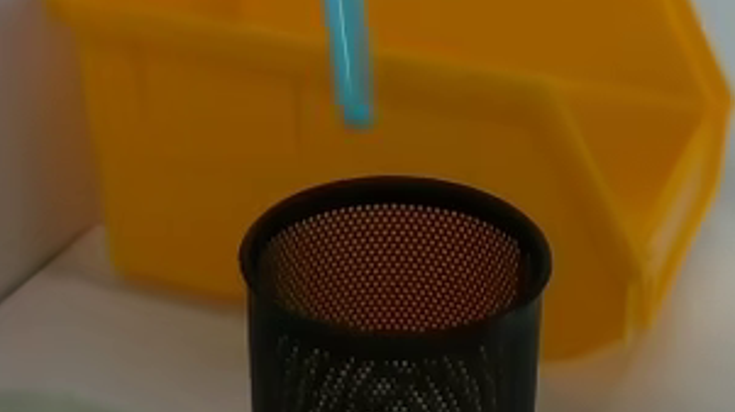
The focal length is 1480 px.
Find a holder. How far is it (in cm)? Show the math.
Position in the image: (394, 401)
Endpoints: (252, 410), (533, 410)
Size in the image = 533 - 252 = 281 px
Real size ≈ 7.5 cm
Depth = focal length × real size / size in the image = 1480 × 7.5 / 281 = 39.5 cm
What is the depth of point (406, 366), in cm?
36.4
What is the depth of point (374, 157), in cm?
49.1
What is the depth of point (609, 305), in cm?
48.2
